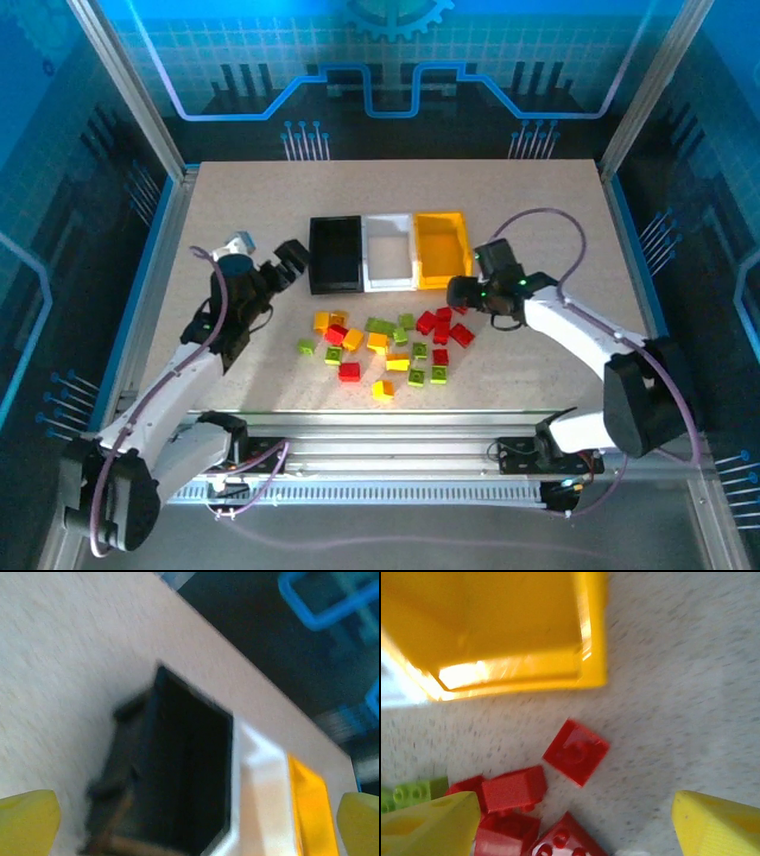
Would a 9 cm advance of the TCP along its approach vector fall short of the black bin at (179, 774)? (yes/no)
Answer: Yes
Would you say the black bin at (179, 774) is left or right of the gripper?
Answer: Left
